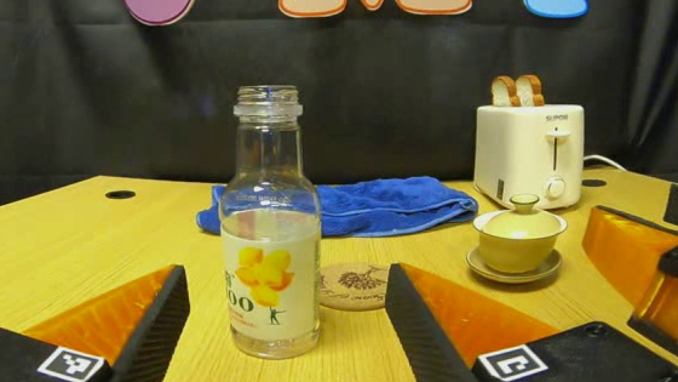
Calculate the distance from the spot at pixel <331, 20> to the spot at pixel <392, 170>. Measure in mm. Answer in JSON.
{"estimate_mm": 313}
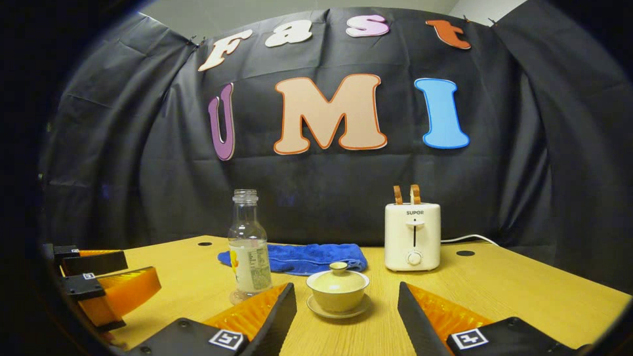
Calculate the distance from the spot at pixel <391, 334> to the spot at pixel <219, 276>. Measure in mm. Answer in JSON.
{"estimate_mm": 384}
